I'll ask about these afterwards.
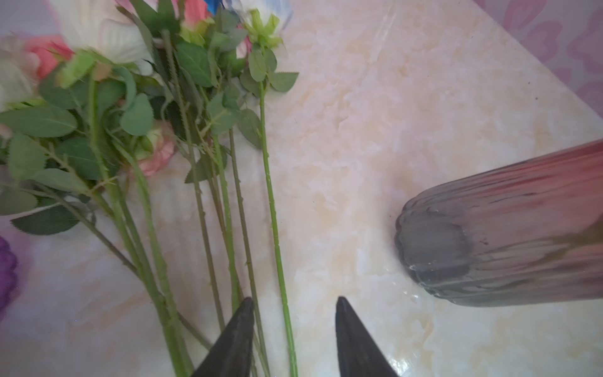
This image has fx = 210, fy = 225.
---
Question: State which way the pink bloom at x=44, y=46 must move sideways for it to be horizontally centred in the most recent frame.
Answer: Right.

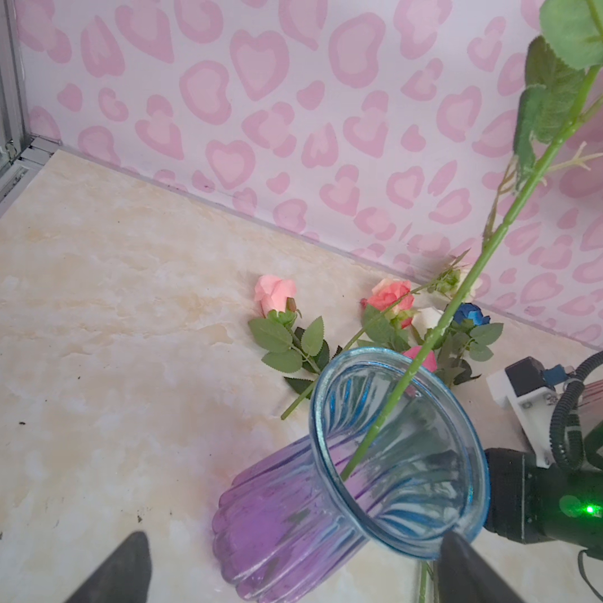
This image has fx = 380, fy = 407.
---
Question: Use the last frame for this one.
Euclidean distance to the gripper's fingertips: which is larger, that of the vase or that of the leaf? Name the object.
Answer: The leaf.

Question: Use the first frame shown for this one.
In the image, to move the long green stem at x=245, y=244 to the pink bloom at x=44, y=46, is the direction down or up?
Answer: Up.

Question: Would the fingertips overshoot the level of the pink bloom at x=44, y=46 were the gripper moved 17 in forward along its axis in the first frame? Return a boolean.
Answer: True

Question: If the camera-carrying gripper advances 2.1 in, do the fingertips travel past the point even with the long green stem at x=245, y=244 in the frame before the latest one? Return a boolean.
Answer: False

